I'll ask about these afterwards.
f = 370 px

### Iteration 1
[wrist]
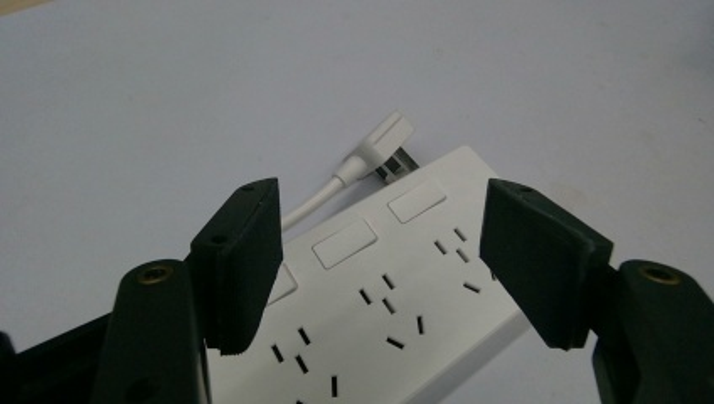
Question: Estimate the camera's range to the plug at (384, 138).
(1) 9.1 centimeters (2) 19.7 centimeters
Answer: (2)

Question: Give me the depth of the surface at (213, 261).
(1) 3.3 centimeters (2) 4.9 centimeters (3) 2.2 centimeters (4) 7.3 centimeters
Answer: (4)

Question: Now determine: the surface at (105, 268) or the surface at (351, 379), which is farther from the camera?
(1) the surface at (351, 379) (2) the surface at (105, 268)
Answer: (2)

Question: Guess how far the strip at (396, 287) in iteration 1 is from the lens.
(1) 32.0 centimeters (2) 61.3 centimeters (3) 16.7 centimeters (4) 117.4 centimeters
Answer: (3)

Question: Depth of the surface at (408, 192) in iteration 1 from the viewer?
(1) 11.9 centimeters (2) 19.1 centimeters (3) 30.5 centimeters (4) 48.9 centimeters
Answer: (2)


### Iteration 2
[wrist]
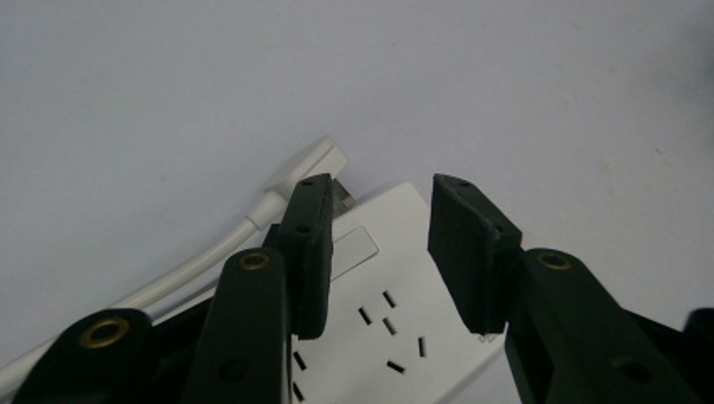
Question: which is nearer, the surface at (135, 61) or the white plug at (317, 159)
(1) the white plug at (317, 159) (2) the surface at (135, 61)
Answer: (1)

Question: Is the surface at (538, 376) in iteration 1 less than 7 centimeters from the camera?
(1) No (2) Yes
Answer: (1)

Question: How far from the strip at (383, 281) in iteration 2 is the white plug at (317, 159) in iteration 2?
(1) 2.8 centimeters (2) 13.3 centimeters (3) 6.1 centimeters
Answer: (3)


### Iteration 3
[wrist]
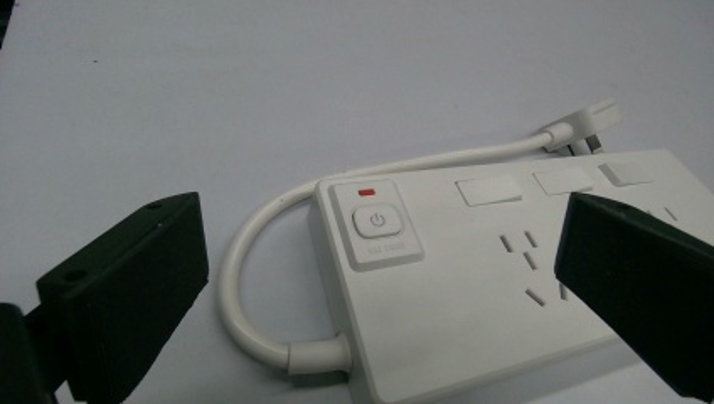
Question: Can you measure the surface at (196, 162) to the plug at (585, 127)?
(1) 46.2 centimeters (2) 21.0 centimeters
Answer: (2)

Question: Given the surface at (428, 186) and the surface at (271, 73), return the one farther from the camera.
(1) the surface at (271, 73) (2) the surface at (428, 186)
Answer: (1)

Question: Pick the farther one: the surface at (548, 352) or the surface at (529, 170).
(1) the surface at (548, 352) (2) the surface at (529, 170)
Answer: (2)

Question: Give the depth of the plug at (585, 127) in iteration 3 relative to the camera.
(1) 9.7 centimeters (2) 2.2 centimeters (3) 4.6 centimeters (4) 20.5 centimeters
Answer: (4)

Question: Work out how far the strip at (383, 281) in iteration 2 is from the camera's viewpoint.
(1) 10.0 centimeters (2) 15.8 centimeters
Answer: (2)

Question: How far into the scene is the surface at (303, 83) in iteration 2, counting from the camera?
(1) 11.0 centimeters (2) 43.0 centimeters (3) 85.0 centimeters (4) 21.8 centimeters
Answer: (4)

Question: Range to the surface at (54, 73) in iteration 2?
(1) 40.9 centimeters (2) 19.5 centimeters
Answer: (2)

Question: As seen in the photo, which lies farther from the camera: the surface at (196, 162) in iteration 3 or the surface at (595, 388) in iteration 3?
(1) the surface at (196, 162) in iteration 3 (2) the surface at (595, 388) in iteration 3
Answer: (1)

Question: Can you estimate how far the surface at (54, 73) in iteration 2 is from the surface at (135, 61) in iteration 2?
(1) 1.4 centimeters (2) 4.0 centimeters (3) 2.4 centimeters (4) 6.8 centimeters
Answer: (2)

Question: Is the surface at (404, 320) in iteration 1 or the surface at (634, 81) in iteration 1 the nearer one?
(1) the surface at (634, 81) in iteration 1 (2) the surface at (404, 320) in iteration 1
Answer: (2)

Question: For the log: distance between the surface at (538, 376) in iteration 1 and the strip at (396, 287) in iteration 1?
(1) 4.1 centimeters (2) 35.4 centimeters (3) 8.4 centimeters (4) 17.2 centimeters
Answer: (3)

